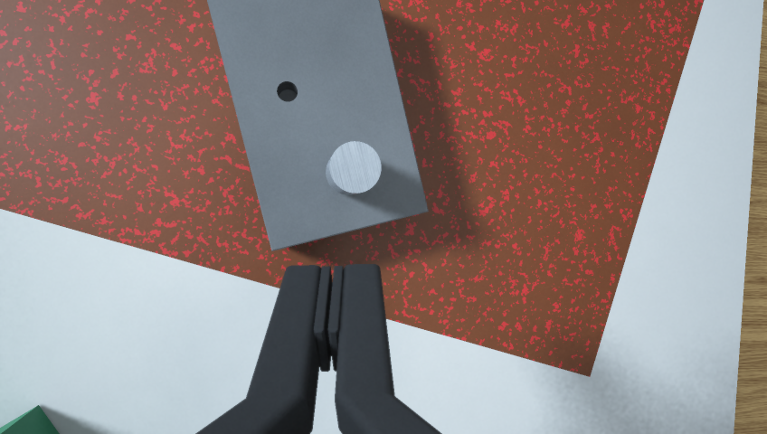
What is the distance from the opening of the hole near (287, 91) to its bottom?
Roughly 1.3 cm.
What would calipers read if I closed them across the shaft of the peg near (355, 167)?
Roughly 1.8 cm.
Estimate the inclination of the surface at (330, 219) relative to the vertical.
Roughly 90 deg.
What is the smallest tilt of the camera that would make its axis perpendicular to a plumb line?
Roughly 80 deg.
